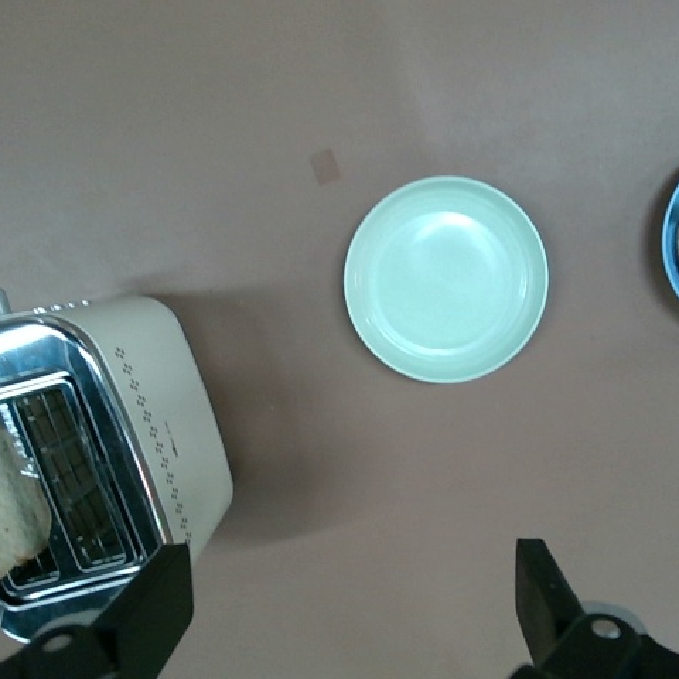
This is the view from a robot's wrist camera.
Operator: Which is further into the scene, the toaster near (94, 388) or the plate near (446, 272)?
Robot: the plate
